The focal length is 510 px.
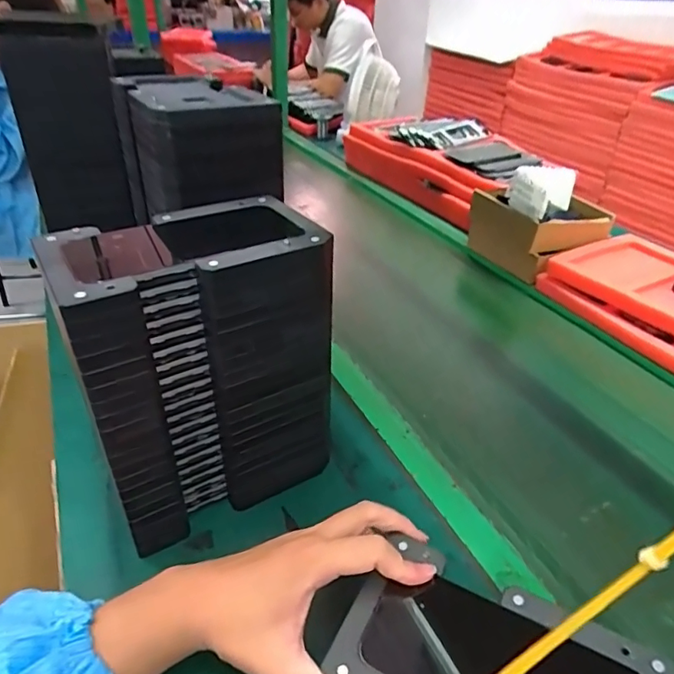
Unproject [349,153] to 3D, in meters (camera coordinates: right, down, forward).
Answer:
(0.034, -0.496, 1.383)

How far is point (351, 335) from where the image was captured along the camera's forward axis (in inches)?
47.94

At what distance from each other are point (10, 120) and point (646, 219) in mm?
2070

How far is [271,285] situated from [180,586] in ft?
0.691

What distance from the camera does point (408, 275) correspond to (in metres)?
1.173

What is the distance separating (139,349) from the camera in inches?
12.97

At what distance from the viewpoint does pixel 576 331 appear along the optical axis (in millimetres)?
884

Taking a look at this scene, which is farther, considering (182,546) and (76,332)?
(182,546)

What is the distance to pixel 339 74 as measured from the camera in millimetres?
2251

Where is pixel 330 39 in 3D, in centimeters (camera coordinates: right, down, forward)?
(-3.0, -137.6, 237.4)

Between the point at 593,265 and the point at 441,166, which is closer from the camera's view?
the point at 593,265

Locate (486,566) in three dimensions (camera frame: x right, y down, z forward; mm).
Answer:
(124, 191, 425)

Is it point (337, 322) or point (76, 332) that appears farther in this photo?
point (337, 322)

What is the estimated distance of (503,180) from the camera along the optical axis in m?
1.012

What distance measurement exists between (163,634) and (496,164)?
3.421 feet

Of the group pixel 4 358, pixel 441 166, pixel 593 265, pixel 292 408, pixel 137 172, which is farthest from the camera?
pixel 441 166

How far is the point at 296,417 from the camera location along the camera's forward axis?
1.442 feet

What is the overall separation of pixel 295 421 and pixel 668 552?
36.9 cm

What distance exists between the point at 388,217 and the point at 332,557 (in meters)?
1.006

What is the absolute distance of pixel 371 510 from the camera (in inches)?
14.65

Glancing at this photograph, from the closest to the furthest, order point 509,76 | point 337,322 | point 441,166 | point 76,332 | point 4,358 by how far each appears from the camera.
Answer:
point 76,332, point 4,358, point 441,166, point 337,322, point 509,76

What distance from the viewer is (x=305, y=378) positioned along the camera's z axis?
0.420m

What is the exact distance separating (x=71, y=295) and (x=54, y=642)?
0.672 feet
